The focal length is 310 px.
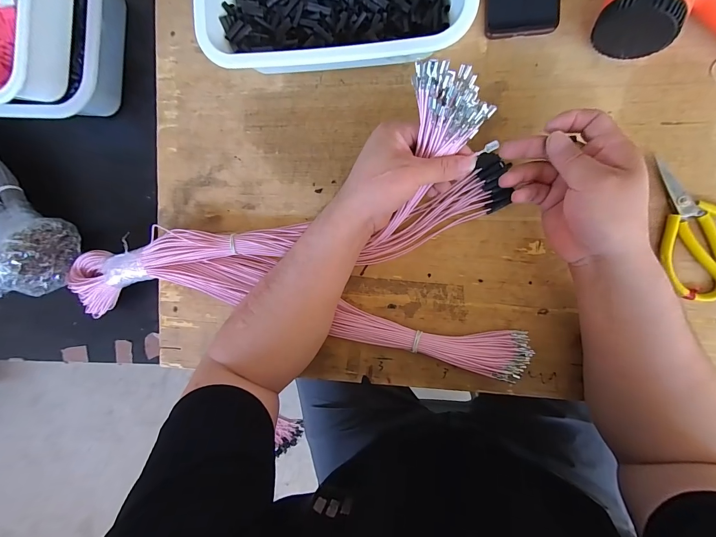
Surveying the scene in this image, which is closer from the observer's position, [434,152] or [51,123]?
[434,152]

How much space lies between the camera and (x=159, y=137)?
1.392ft

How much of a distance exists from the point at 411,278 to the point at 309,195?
0.167 m

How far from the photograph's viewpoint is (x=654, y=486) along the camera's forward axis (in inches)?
12.04

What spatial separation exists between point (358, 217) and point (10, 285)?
0.504 meters

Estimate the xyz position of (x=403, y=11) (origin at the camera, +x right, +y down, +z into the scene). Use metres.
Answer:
(0.051, -0.284, 0.347)

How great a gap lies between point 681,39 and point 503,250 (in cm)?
28.0

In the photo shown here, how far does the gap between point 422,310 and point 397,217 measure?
0.404ft

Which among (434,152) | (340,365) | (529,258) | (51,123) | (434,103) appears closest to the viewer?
(434,103)

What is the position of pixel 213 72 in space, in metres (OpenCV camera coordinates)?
(-0.188, -0.257, 0.411)

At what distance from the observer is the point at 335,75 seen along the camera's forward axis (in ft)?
1.282

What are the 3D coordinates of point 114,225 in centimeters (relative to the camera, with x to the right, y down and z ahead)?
(-40.6, -7.2, 52.5)

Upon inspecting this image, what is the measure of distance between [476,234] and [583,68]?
214 mm

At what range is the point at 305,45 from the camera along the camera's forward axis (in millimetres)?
352

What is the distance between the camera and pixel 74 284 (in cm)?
44.1

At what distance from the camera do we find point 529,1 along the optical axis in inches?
13.73

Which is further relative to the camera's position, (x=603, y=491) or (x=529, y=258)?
(x=603, y=491)

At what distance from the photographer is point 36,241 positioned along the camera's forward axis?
429 millimetres

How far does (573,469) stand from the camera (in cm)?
42.8

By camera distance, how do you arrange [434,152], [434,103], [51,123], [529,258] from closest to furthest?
1. [434,103]
2. [434,152]
3. [529,258]
4. [51,123]

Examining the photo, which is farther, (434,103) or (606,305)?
(606,305)

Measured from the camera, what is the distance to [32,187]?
1.601 feet

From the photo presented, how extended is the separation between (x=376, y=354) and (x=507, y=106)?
0.336m
